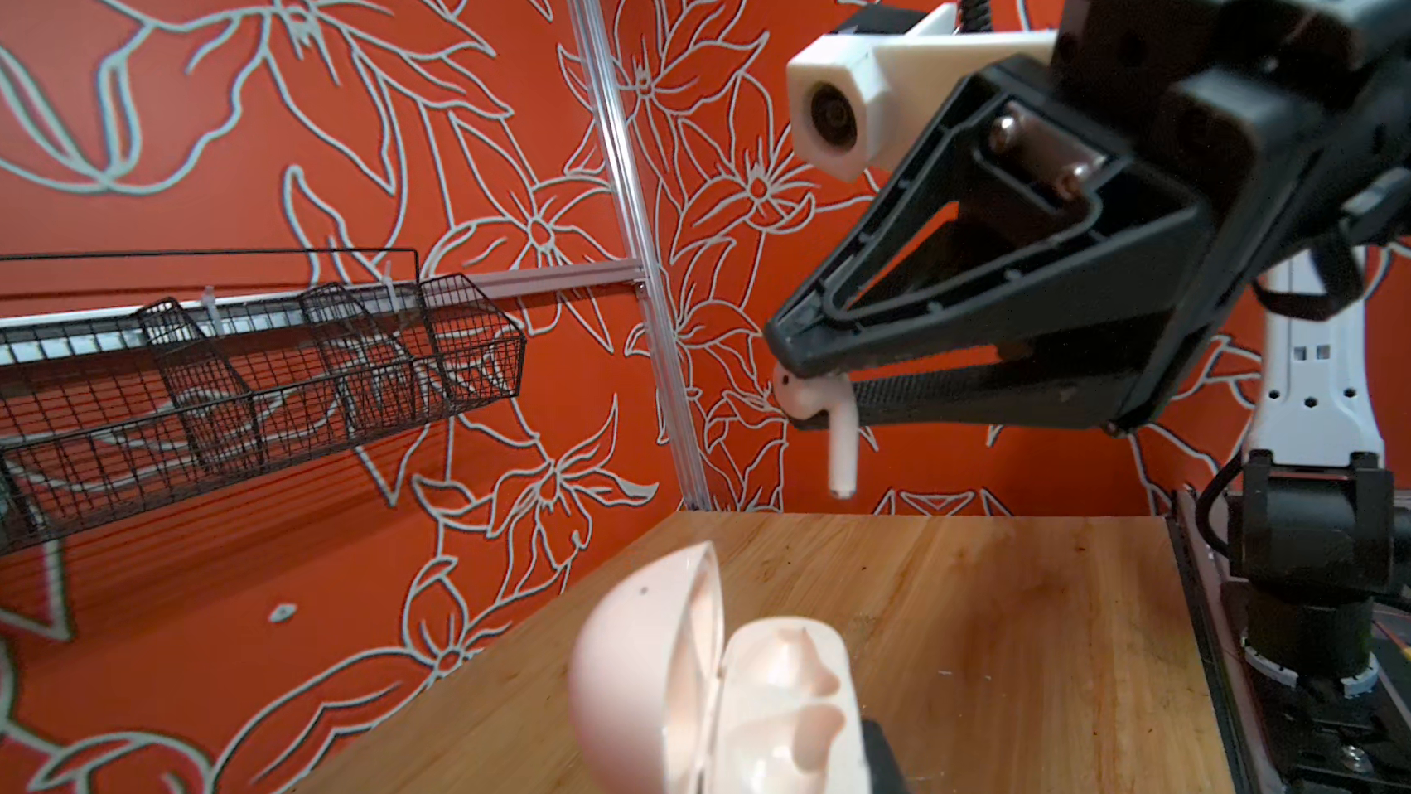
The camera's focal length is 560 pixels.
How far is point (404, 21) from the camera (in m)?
0.628
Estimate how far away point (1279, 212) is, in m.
0.118
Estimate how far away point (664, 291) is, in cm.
96.5
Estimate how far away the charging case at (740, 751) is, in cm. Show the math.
Real span ≈ 3.5 cm
Edge pixels: (594, 777), (861, 731)
Span in pixels = √((861 − 594)² + (777 − 731)²) = 271 px
Depth = focal length × real span / span in pixels = 560 × 3.5 / 271 = 7.2 cm
